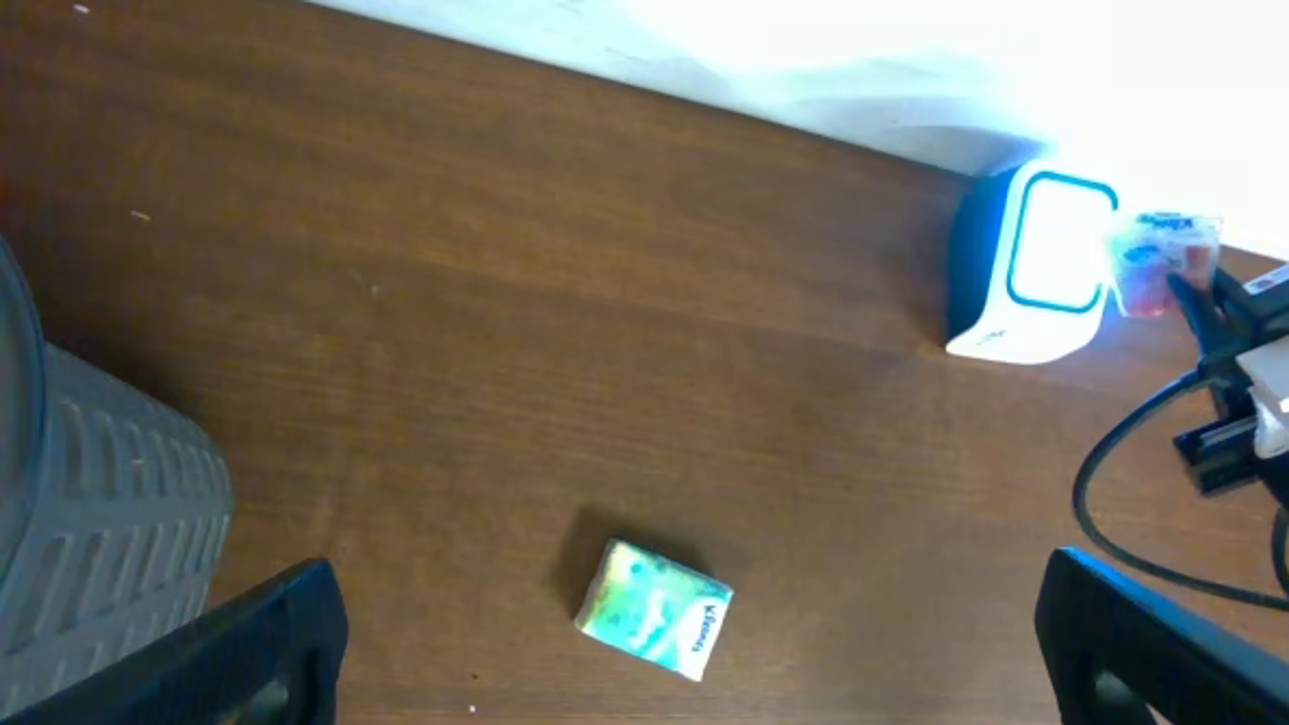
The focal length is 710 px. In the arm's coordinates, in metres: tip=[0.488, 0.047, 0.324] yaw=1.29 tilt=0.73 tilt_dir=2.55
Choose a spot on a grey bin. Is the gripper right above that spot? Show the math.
Grey bin: at (113, 469)
Where the gripper would land: (540, 525)
Offset right in the picture ≈ -0.144 m
Offset up in the picture ≈ 0.021 m
Picture right, in the arm's axes = (cos(yaw), sin(yaw)) = (cos(1.29), sin(1.29)) = (0.277, 0.961)
Picture up, in the arm's axes = (-sin(yaw), cos(yaw)) = (-0.961, 0.277)
Move = offset right · picture right + offset up · picture up = -0.144 · (0.277, 0.961) + 0.021 · (-0.961, 0.277) = (-0.060, -0.133) m
Target = tip + move = (0.488, 0.047) + (-0.060, -0.133) = (0.428, -0.086) m
Distance to move = √((-0.060)² + (-0.133)²) = 0.146 m
Lined up (within 0.02 m)? 0.146 ≥ 0.02, so no
